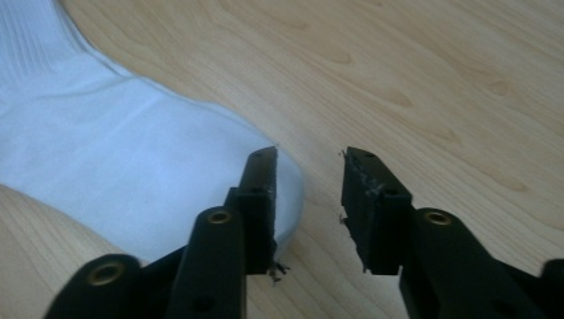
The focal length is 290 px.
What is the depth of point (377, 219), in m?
0.07
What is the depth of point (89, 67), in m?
0.18
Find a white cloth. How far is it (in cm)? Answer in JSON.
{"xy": [125, 153], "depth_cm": 16.4}
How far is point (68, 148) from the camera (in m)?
0.16
